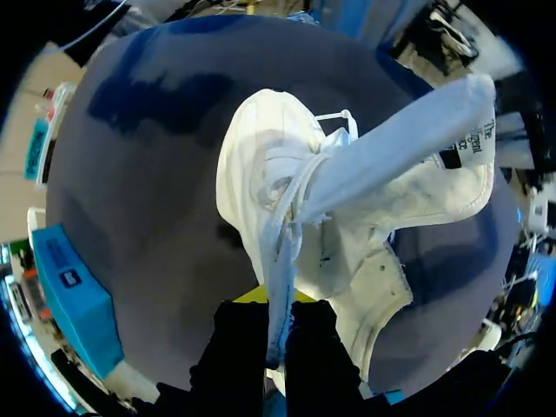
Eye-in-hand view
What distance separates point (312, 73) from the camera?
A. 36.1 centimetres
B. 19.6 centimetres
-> B
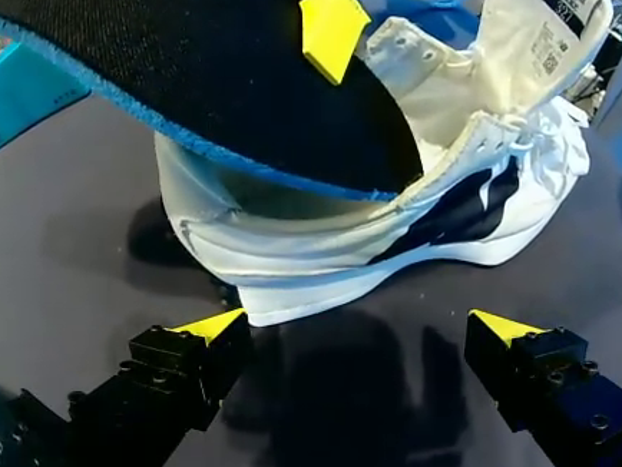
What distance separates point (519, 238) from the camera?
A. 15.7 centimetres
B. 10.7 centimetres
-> A
